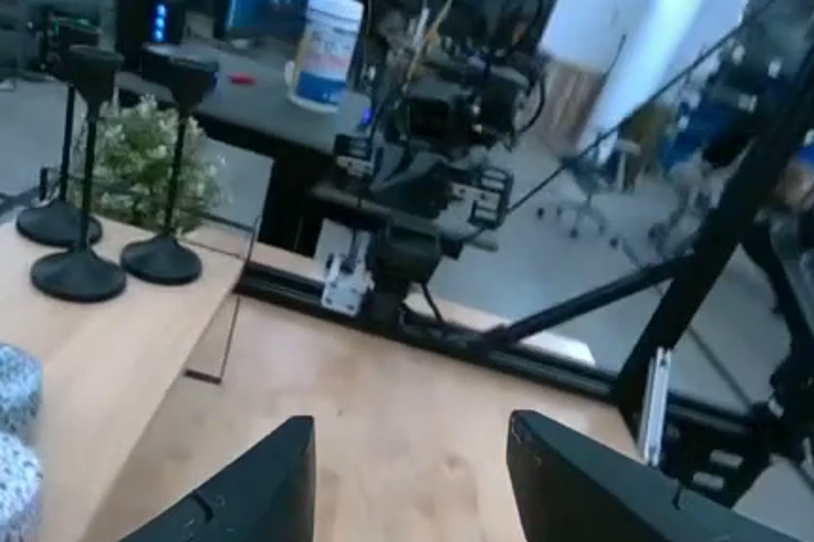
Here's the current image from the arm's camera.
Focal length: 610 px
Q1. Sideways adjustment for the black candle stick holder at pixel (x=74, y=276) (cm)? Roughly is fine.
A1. Probably 22 centimetres to the left.

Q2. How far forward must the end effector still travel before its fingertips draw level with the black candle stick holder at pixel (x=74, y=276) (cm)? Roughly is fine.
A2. About 34 centimetres along the axis.

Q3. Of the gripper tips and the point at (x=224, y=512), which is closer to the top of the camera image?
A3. The gripper tips are closer to the top edge than the point at (x=224, y=512).

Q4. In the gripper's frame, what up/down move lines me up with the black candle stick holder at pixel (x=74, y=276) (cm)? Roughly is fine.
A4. It's 6 centimetres down in the gripper's frame.

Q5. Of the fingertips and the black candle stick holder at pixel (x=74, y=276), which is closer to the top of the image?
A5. The black candle stick holder at pixel (x=74, y=276) is closer to the top edge than the fingertips.

